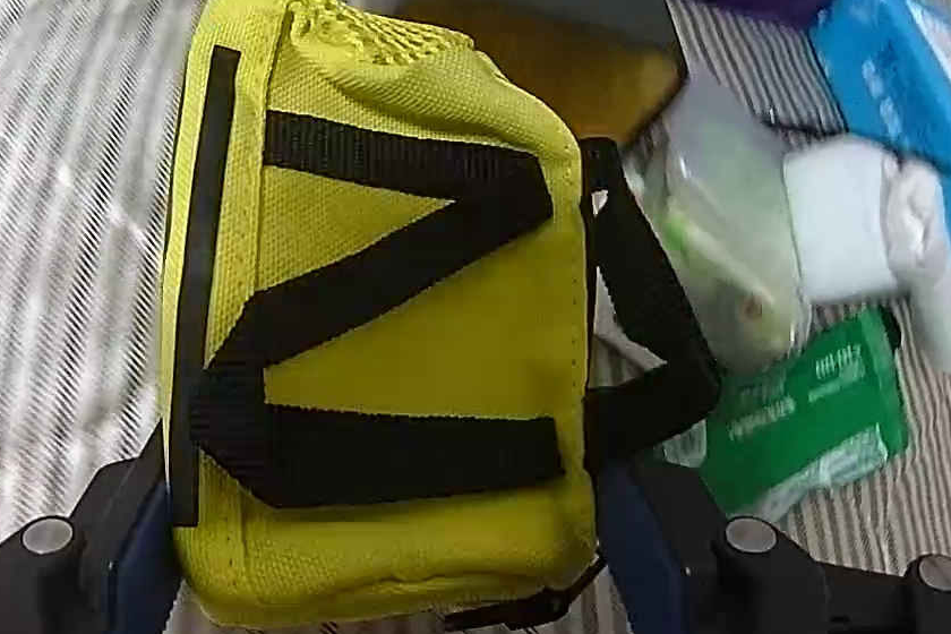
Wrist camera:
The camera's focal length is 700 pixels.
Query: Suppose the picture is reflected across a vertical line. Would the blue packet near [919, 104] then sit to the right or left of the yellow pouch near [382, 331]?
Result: Left.
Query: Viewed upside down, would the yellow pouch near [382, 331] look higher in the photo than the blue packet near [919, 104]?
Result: Yes.
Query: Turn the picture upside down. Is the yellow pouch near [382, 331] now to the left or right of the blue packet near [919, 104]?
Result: Right.
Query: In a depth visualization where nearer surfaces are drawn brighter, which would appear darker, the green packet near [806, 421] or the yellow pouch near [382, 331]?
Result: The green packet.
